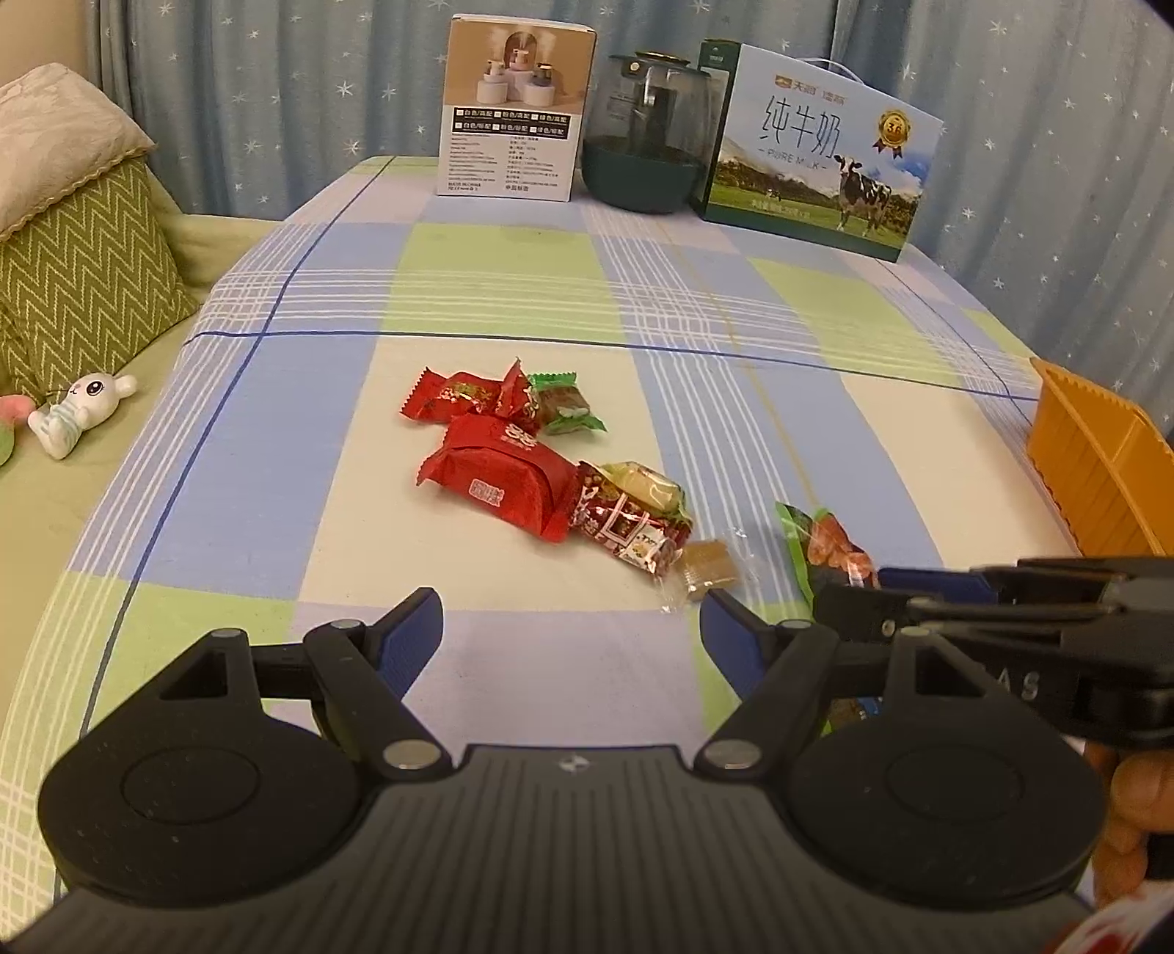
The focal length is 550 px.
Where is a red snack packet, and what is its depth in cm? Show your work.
Pixel: (486, 459)
Edge pixels: (443, 444), (575, 502)
Apparent span = √((575 - 443)² + (502 - 444)²) = 144 px
Actual span ≈ 5.9 cm
Distance from the camera = focal length · actual span / apparent span = 550 · 5.9 / 144 = 22.5 cm
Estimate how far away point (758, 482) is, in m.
0.258
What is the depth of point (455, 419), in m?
0.244
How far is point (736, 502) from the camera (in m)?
0.248
